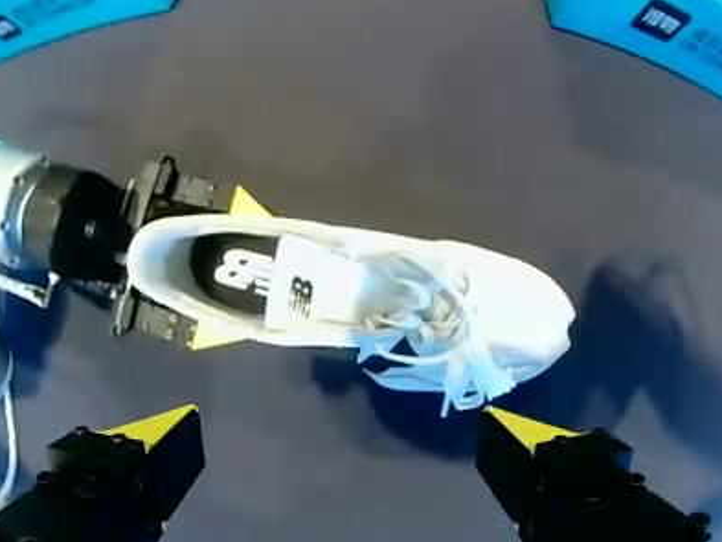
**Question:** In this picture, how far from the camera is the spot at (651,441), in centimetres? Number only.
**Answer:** 27.9

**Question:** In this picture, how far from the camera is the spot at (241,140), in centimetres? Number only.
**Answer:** 30.7

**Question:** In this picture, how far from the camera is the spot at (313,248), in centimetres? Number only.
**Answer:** 19.4

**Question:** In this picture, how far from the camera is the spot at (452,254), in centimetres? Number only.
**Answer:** 22.0

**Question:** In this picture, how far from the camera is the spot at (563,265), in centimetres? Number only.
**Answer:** 29.3

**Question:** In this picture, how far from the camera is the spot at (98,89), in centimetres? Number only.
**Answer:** 31.6

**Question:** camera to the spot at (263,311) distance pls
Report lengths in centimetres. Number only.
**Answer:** 26.2

